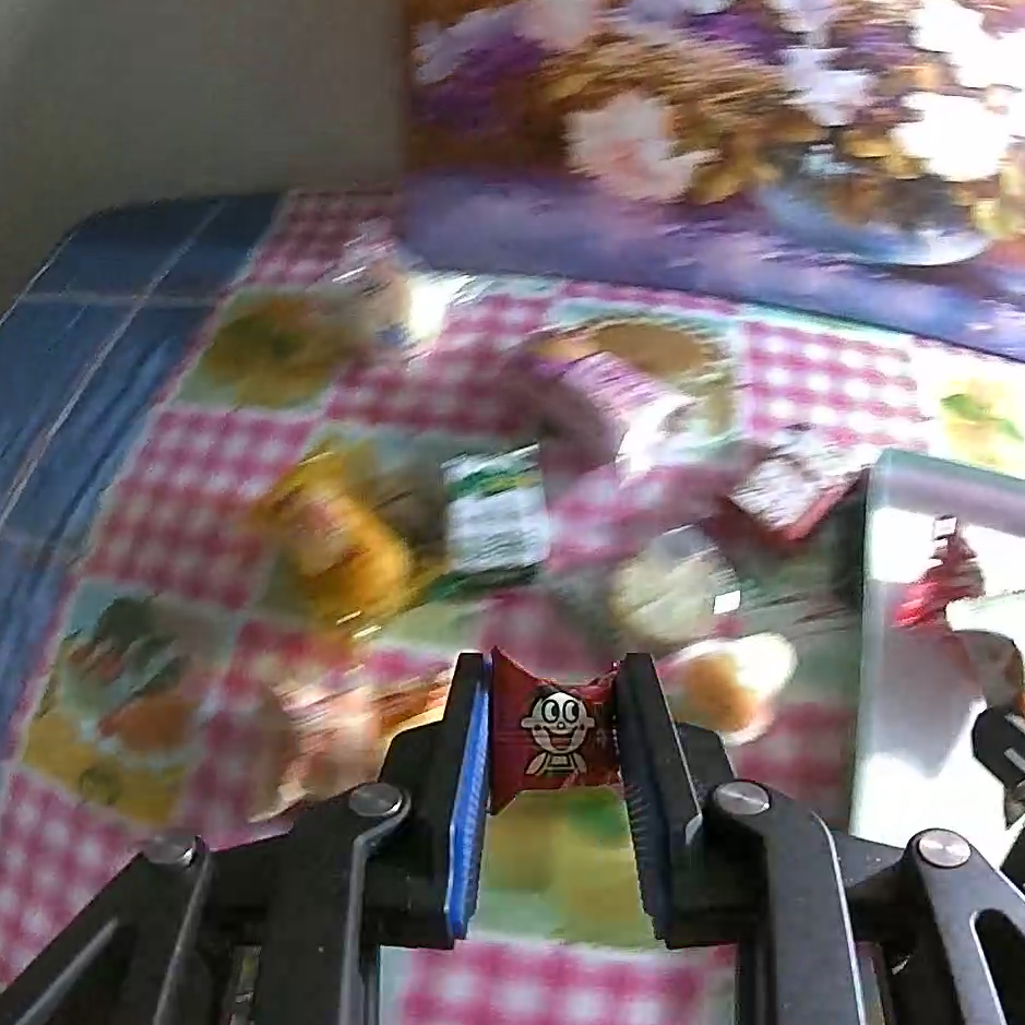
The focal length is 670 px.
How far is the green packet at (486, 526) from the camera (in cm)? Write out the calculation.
Physical span ~ 6.6 cm
Endpoints: (474, 455), (496, 586)
Apparent span = sqrt((496 - 474)**2 + (586 - 455)**2) = 133 px
Depth = focal length * physical span / apparent span = 670 * 6.6 / 133 = 33.2 cm
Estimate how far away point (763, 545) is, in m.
0.328
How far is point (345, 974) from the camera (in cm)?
4.9
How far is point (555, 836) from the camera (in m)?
0.258
